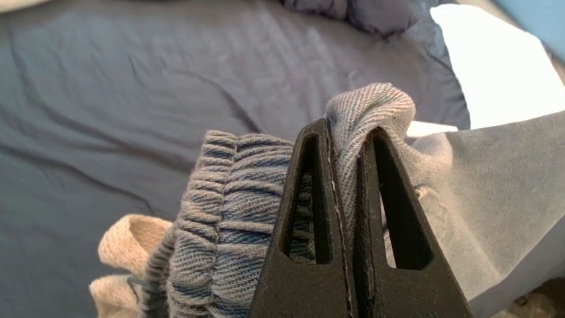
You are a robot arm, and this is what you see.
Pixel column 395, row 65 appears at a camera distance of 54.6 inches.
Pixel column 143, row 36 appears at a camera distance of 38.9 inches.
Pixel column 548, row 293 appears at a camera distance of 58.5 inches.
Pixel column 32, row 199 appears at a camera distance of 25.3 inches.
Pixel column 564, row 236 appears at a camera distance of 44.6 inches.
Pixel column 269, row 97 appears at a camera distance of 39.4 inches.
